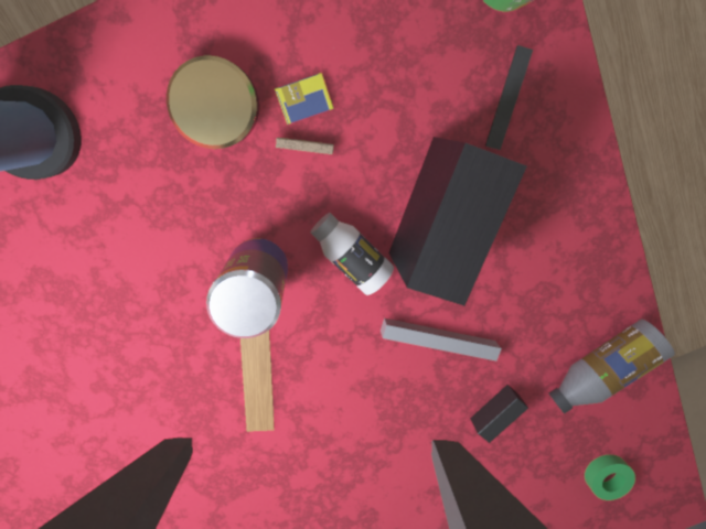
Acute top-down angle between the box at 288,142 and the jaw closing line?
~7 degrees
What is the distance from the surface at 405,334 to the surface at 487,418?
~0.159m
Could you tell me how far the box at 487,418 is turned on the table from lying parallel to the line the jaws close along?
~48 degrees
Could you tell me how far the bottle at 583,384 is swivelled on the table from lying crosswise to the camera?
~37 degrees
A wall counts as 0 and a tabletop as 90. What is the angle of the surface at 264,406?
~90 degrees
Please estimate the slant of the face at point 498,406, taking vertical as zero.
~1 degree
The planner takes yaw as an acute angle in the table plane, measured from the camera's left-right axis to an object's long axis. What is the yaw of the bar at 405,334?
~14 degrees
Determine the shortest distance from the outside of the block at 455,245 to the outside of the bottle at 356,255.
~0.004m
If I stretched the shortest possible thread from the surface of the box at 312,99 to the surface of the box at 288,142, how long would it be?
~0.014m
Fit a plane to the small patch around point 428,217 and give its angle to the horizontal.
~90 degrees
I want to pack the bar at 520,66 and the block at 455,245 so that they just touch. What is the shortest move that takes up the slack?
~0.009m
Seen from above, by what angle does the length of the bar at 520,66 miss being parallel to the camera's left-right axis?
~76 degrees
